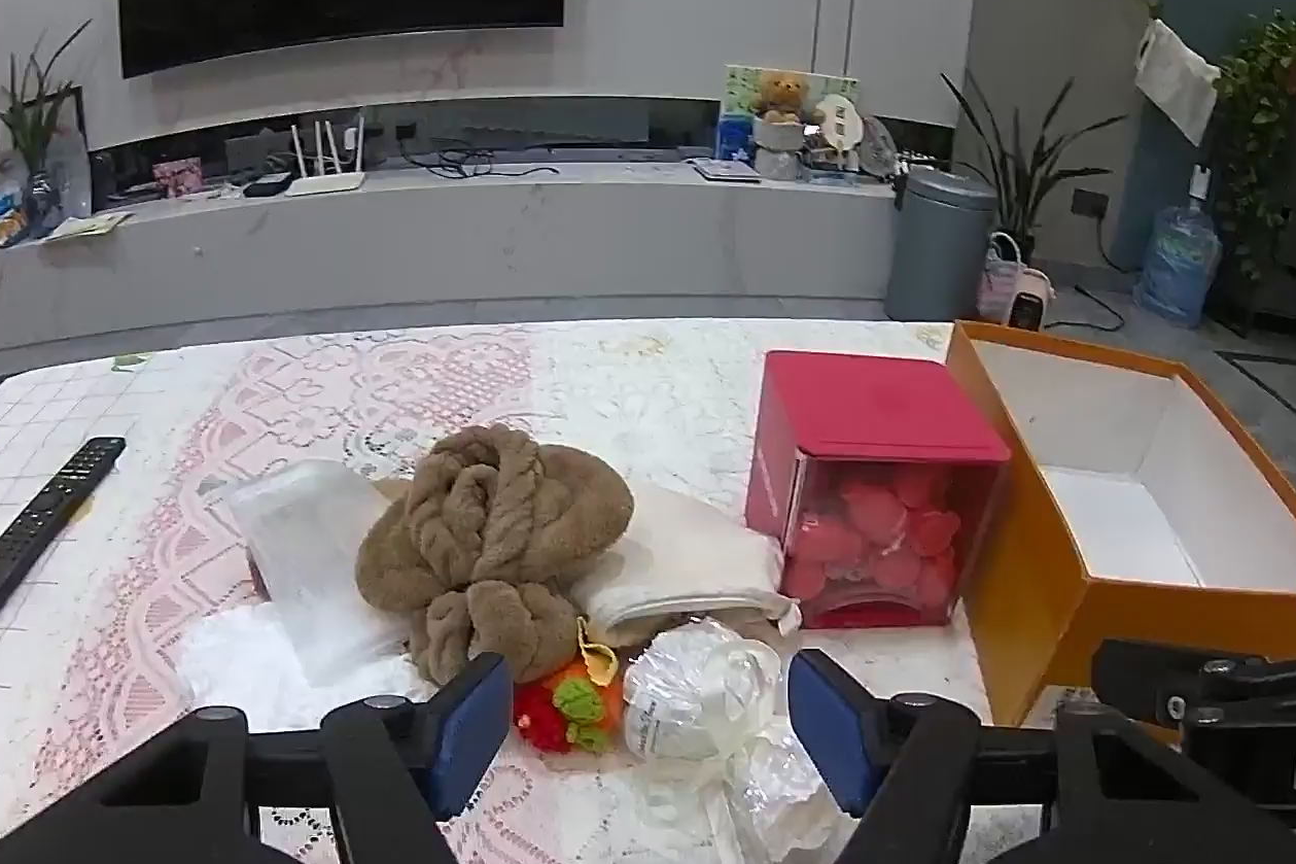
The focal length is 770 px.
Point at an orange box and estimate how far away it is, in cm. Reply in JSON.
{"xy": [1141, 514], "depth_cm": 51.9}
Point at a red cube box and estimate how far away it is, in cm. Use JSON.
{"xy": [878, 462], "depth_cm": 37.5}
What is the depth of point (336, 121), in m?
1.73
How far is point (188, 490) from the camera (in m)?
0.50
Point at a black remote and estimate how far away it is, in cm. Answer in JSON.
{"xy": [8, 560], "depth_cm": 39.9}
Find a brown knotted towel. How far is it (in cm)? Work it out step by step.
Location: (500, 518)
Edge pixels: (435, 682), (532, 440)
Apparent size = √((532 − 435)² + (682 − 440)²) = 261 px
Physical size ≈ 12.4 cm
Distance = focal length × physical size / apparent size = 770 × 12.4 / 261 = 36.6 cm
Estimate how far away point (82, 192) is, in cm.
163.6
